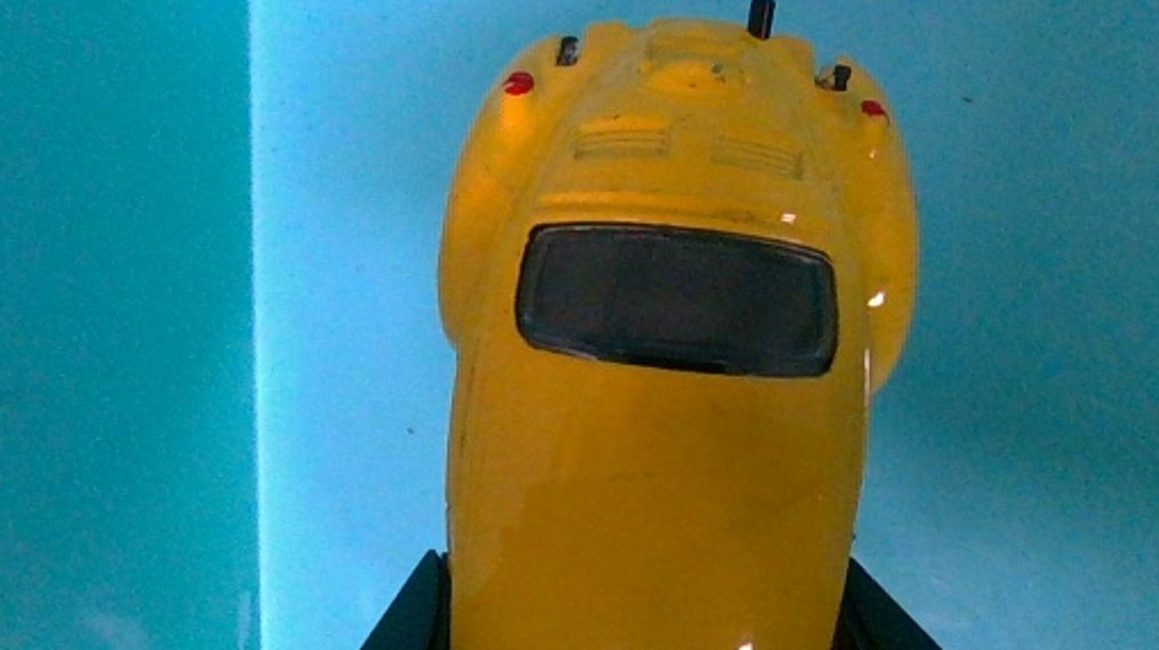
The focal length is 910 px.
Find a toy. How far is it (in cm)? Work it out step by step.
Pixel: (683, 236)
Edge pixels: (453, 409), (860, 460)
Apparent span = sqrt((860 - 453)^2 + (460 - 409)^2) = 410 px
Actual span ≈ 3.5 cm
Distance = focal length * actual span / apparent span = 910 * 3.5 / 410 = 7.8 cm
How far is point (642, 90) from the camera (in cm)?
8.3
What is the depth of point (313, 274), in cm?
16.0
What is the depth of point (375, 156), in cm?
15.5
